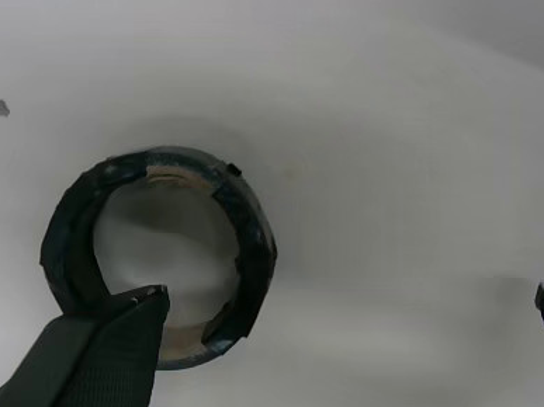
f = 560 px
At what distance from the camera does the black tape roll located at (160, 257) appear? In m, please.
0.118
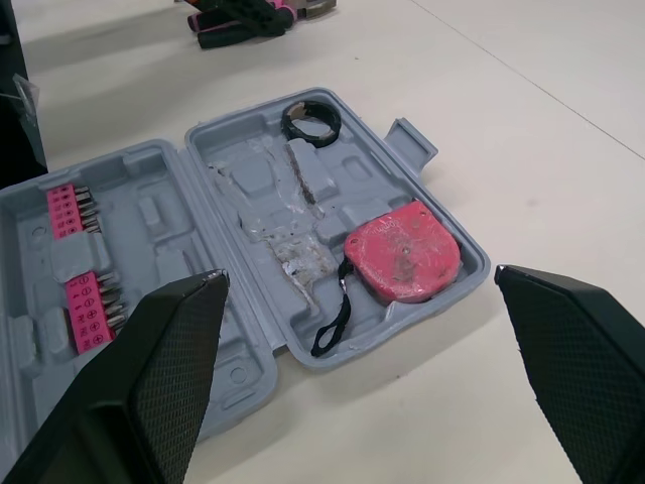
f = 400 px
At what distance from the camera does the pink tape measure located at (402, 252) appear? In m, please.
0.223
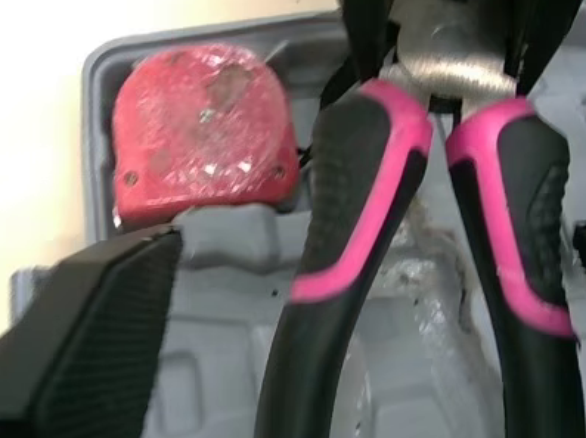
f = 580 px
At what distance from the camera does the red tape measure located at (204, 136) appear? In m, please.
0.192
